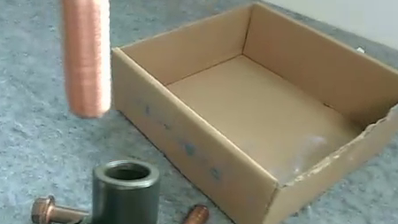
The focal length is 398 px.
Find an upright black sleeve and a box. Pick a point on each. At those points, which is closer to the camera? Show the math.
Upright black sleeve: at (124, 215), depth ≈ 10.4 cm
Box: at (271, 109), depth ≈ 31.9 cm
Comparison: 10.4 < 31.9
Answer: upright black sleeve
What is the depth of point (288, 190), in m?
0.207
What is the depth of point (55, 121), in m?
0.305
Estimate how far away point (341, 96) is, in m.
0.314
